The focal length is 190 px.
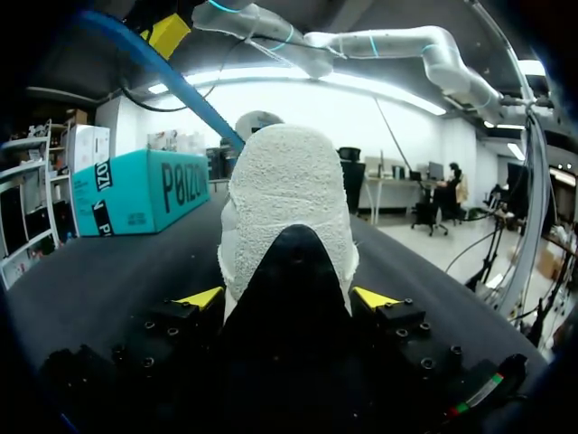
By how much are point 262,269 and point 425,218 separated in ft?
10.88

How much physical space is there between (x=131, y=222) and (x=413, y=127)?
459.3cm

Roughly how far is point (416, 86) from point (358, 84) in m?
1.28

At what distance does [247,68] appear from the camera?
2128 mm

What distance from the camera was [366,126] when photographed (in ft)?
9.92

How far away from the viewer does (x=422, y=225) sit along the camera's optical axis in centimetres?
273.3

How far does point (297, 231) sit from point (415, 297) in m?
0.13

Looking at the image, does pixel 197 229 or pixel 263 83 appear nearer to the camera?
pixel 197 229

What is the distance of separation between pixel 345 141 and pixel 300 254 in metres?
3.46

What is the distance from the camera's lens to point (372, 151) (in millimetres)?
3168

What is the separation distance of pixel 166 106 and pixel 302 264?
12.947ft

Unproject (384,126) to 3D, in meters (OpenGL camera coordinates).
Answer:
(1.847, 1.868, -3.047)

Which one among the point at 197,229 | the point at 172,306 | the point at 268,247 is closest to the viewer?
the point at 172,306

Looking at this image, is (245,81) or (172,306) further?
(245,81)

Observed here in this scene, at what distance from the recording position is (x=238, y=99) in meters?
2.66

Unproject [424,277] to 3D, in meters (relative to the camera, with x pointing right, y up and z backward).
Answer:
(0.145, -0.059, -0.161)

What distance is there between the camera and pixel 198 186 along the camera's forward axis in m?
0.53

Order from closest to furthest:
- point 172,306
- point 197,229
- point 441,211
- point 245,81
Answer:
point 172,306
point 197,229
point 441,211
point 245,81

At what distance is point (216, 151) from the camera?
2529mm

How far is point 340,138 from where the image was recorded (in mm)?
3049

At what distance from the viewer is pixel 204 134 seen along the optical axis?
2.59m

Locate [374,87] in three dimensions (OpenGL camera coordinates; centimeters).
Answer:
(153.8, 244.0, -256.5)

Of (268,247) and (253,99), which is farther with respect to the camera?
(253,99)
